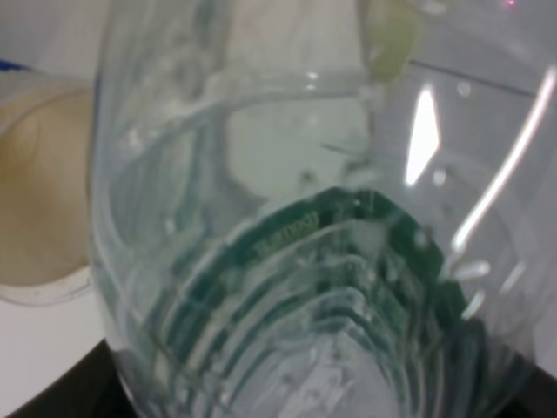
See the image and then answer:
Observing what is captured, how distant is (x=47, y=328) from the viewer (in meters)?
0.312

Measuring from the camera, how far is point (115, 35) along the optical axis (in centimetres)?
25.8

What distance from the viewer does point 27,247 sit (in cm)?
19.5

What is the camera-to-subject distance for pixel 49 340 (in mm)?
316

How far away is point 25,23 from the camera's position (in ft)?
0.732

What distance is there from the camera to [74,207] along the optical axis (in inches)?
8.93

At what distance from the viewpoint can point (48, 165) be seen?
0.222 meters

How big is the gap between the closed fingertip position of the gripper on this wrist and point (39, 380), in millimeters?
251

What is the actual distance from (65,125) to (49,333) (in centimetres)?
14.6

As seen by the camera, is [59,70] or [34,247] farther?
[59,70]

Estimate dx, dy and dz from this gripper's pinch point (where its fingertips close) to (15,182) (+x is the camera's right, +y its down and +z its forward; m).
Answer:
(-0.109, -0.043, 0.092)

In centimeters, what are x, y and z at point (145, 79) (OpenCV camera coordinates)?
(-6.6, -6.7, 26.5)

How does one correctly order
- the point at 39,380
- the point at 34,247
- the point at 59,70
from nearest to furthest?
the point at 34,247 → the point at 59,70 → the point at 39,380

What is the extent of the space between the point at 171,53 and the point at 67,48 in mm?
50

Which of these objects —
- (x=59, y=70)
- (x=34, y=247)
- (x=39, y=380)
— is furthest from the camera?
(x=39, y=380)

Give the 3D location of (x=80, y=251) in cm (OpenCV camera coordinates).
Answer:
(-7.8, 1.6, 21.0)

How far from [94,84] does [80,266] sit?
0.327 ft

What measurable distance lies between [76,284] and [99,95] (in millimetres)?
104

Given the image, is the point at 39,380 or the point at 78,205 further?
the point at 39,380

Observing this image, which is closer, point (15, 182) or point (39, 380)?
point (15, 182)

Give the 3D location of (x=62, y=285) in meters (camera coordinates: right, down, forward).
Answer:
(-0.077, 0.026, 0.190)

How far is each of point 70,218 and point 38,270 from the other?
0.038 meters

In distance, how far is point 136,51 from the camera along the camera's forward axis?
263 mm

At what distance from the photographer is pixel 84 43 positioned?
25.1 centimetres

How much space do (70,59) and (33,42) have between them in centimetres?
2.0

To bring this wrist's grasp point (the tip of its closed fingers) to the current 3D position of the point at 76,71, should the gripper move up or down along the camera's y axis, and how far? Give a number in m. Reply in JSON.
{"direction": "up", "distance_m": 0.097}
